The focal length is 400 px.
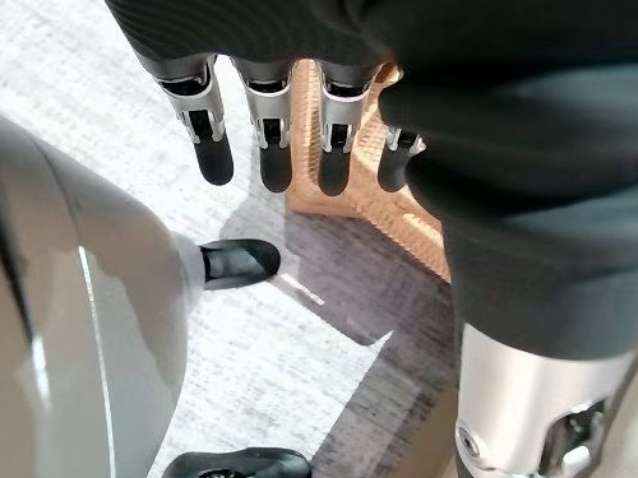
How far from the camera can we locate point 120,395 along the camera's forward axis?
0.454 ft

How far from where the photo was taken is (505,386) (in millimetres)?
64

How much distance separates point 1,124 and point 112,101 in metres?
0.507

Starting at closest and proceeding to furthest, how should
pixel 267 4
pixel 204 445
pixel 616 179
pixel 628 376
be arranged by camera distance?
pixel 616 179
pixel 267 4
pixel 628 376
pixel 204 445

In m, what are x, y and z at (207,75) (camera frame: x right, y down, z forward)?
(-0.034, -0.049, 0.122)

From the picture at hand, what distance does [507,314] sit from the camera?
5.9 cm

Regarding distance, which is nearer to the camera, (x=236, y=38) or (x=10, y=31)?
(x=236, y=38)

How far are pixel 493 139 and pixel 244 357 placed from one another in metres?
0.543

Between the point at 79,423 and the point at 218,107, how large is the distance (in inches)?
4.42

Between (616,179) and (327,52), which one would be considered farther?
(327,52)

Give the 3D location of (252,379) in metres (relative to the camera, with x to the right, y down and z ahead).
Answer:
(-0.095, 0.201, 0.544)

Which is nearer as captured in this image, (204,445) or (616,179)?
(616,179)

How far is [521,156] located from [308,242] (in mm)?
539

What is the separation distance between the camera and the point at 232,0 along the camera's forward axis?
2.70 inches

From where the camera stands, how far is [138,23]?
8.0 cm

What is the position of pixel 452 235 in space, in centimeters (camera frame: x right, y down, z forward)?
(2.1, 0.0, 6.4)

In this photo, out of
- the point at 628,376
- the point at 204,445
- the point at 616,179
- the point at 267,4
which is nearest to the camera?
the point at 616,179

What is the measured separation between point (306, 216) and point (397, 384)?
0.290 metres

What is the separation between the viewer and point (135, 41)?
0.089 meters

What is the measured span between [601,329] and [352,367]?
55.4 cm

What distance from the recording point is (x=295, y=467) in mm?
524

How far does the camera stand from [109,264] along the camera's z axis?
0.145m

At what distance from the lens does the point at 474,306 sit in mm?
64
